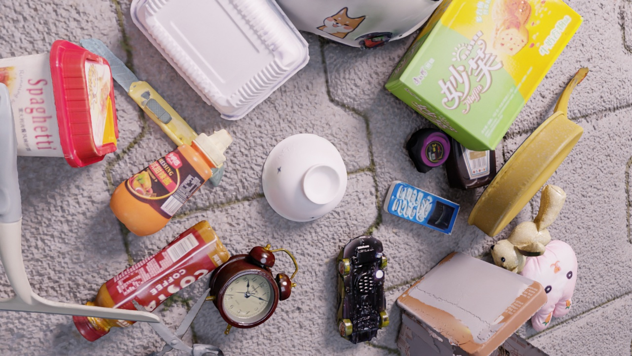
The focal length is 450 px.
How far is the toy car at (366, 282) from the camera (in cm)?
63.3
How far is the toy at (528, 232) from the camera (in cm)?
69.9
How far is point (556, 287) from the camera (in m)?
0.74
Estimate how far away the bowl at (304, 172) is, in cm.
57.5
